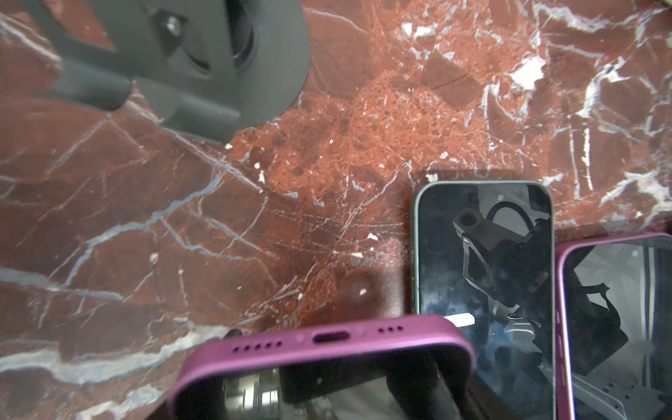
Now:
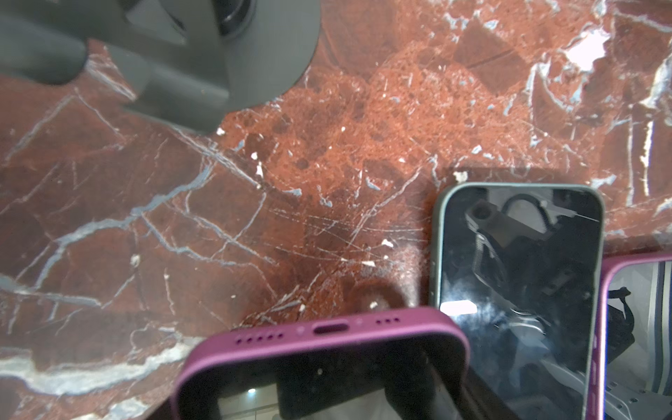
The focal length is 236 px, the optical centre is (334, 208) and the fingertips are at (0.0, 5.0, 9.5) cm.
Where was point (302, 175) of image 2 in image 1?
[297, 180]
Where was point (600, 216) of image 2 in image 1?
[549, 208]
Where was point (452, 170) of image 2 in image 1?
[424, 173]
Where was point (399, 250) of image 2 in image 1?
[383, 242]
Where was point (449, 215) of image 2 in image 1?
[422, 210]
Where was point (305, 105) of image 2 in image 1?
[299, 123]
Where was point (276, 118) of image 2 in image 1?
[275, 134]
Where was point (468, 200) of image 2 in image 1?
[437, 196]
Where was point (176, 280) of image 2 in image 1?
[189, 274]
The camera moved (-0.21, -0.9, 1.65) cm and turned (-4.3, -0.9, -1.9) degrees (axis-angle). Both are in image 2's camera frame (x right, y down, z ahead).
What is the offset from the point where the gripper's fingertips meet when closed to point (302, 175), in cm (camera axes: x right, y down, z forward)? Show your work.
Same point in image 1: (297, 180)
Lens distortion: small
With the camera's turn undone = (297, 180) rotated by (4.3, 0.9, 1.9) degrees = (302, 161)
Parallax in y = 161 - 175 = -14 px
Pixels from centre = 161 - 208 = -47 px
Depth = (focal length × move down - pixels from centre × move ahead) / parallax = (236 × (-0.9) - (-47) × 1.65) / (-14) = (-212.4 - (-77.55)) / (-14) = -134.85 / (-14) = 9.6 cm
Right of the camera = (x - centre x) × depth / focal length = (302 - 334) × 9.6 / 236 = -1.3 cm
Down from the camera = (y - centre y) × depth / focal length = (175 - 208) × 9.6 / 236 = -1.3 cm
From the fingertips = (right, down, depth) - fingertips = (-1.3, -1.3, 9.6) - (0.0, 5.0, 9.5) = (-1.3, -6.3, 0.1) cm
Is that point where the fingertips would close? no
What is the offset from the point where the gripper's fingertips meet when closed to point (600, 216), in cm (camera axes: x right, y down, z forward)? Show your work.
Same point in image 1: (549, 208)
Lens distortion: small
With the camera's turn undone = (549, 208) rotated by (4.3, 0.9, 1.9) degrees = (556, 197)
Parallax in x = 556 - 600 = -44 px
Pixels from centre = 556 - 334 = 222 px
Depth = (focal length × move right - pixels from centre × move ahead) / parallax = (236 × (-0.21) - 222 × 1.65) / (-44) = (-49.56 - 366.3) / (-44) = -415.86 / (-44) = 9.5 cm
Right of the camera = (x - centre x) × depth / focal length = (600 - 334) × 9.5 / 236 = 10.7 cm
Down from the camera = (y - centre y) × depth / focal length = (216 - 208) × 9.5 / 236 = 0.3 cm
From the fingertips = (right, down, depth) - fingertips = (10.7, 0.3, 9.5) - (0.0, 5.0, 9.5) = (10.7, -4.7, 0.0) cm
Is that point where the fingertips would close? no
